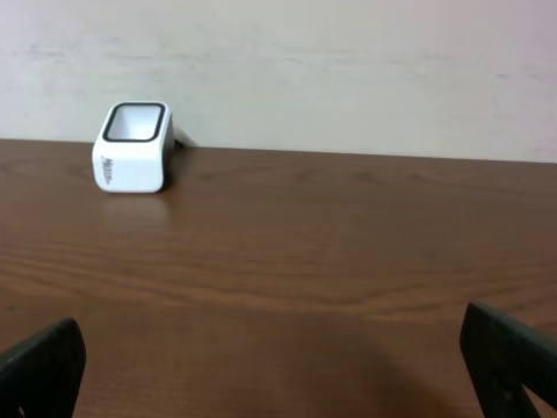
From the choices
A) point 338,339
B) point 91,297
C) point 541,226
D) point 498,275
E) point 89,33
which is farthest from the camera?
point 89,33

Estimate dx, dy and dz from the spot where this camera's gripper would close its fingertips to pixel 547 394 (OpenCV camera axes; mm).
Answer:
(53, -1, -25)

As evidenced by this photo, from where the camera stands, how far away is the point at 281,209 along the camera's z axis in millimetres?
463

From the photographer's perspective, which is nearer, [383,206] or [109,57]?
[383,206]

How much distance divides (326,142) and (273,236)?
0.821 ft

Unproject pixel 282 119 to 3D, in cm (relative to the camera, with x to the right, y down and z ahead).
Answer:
(0.6, -14.1, 59.1)

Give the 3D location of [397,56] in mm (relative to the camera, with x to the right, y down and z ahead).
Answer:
(168, -216, 537)

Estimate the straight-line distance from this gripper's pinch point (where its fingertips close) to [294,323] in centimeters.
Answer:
22.6

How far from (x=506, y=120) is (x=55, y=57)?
0.692 metres

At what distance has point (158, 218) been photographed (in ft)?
1.429

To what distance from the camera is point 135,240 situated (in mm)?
399

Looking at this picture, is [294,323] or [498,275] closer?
[294,323]

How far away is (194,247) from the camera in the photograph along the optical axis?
393mm

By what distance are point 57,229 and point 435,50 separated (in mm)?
540

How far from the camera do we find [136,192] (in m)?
0.480

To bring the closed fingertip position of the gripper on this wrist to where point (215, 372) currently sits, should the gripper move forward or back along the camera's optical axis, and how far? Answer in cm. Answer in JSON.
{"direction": "forward", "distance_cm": 17.6}

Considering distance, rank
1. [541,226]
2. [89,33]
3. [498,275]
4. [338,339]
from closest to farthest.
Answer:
[338,339]
[498,275]
[541,226]
[89,33]

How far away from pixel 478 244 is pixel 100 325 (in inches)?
15.15

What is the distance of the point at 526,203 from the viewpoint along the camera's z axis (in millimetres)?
495

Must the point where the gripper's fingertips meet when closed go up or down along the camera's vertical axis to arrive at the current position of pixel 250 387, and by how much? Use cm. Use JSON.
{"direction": "down", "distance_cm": 9.0}

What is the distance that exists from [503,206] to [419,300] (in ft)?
0.774

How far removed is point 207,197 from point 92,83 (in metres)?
0.288

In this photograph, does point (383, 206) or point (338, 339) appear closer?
point (338, 339)

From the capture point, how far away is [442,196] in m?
0.502

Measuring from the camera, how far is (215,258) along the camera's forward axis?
0.379 meters

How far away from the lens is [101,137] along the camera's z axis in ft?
1.533

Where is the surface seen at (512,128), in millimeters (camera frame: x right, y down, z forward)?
(354, -122, 581)
